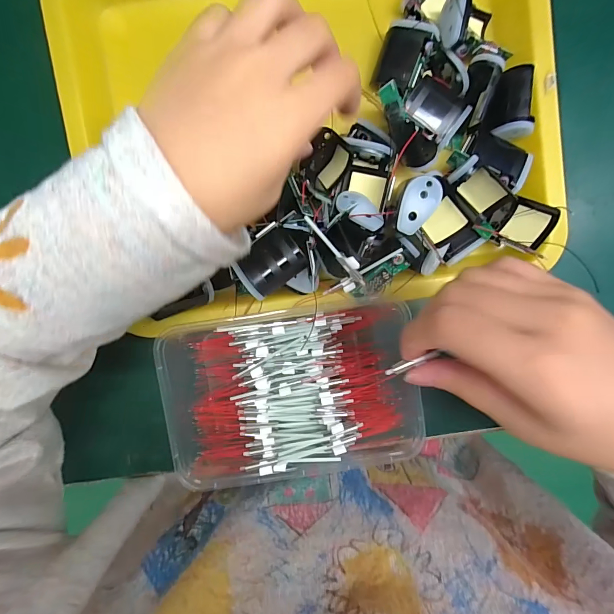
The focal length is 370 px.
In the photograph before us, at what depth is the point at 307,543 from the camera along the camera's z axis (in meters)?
0.22

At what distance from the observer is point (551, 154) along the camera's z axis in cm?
25.8

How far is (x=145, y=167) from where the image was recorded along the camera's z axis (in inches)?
5.19

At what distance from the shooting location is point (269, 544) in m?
0.22

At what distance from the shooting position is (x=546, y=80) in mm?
251

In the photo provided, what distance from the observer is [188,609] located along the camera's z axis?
7.14 inches

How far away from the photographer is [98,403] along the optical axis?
288mm

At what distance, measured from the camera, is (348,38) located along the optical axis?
26.5 centimetres

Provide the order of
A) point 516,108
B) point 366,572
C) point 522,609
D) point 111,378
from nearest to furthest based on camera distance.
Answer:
point 522,609 → point 366,572 → point 516,108 → point 111,378

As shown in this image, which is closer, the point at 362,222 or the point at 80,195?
the point at 80,195

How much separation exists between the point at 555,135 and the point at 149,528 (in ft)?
1.38

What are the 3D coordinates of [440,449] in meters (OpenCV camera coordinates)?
(0.130, 0.138, 0.360)

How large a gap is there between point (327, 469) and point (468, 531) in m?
0.10

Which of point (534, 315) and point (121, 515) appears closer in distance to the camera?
point (534, 315)

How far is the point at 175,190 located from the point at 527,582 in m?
0.25

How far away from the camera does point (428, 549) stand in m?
0.21

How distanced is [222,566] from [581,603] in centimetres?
19.4

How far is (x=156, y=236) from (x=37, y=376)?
8.8 cm

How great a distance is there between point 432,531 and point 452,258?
17.6 centimetres

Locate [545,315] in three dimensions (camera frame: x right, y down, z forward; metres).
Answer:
(0.090, 0.003, 0.139)

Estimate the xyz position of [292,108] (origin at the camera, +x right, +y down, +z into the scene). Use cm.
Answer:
(-0.6, -7.9, 14.5)

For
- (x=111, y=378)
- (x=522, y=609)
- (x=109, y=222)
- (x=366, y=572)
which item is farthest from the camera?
(x=111, y=378)
